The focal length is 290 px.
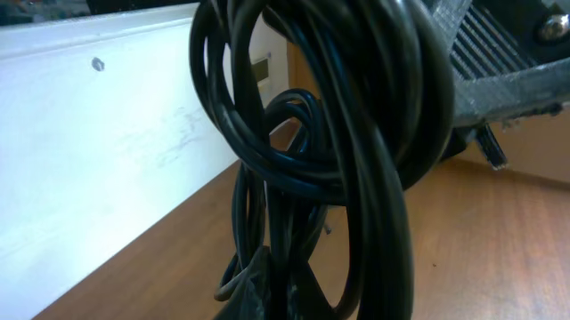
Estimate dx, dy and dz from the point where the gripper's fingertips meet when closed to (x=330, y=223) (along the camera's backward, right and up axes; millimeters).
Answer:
(-503, 94, -97)

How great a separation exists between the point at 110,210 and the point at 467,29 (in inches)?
22.71

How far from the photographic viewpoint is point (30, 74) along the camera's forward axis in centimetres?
37.5

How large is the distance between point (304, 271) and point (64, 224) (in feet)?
1.718

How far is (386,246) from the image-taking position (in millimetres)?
71

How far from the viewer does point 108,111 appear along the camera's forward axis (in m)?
0.472

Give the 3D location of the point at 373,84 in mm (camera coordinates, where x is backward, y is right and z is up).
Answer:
(-72, 22, 19)

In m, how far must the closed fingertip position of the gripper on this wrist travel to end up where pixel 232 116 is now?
0.053

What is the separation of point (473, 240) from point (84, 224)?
2.298 ft

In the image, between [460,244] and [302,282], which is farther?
[460,244]

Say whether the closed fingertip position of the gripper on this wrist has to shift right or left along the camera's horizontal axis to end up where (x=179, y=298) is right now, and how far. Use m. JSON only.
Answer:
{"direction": "left", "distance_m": 0.172}

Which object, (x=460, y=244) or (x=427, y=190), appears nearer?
(x=460, y=244)

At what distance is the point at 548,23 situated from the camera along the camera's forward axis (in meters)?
0.108

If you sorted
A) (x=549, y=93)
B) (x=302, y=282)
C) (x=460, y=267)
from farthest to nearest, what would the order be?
(x=460, y=267) > (x=549, y=93) > (x=302, y=282)

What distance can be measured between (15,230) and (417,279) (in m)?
0.612

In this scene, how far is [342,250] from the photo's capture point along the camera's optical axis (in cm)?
53.9

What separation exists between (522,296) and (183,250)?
0.579 meters

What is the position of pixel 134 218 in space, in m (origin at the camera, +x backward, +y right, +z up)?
(-0.565, -0.296, -0.113)

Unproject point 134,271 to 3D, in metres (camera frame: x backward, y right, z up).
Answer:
(-0.512, -0.271, -0.199)

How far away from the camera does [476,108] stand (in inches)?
3.77

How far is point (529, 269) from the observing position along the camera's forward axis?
49.0cm

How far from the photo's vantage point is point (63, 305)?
460 mm

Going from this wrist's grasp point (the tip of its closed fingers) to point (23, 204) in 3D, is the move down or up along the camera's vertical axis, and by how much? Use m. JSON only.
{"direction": "down", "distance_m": 0.027}

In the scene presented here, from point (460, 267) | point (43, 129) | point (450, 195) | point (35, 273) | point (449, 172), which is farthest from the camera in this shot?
point (449, 172)

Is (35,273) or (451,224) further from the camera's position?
(451,224)

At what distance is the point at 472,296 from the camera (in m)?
0.453

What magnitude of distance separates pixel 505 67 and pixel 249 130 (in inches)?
3.78
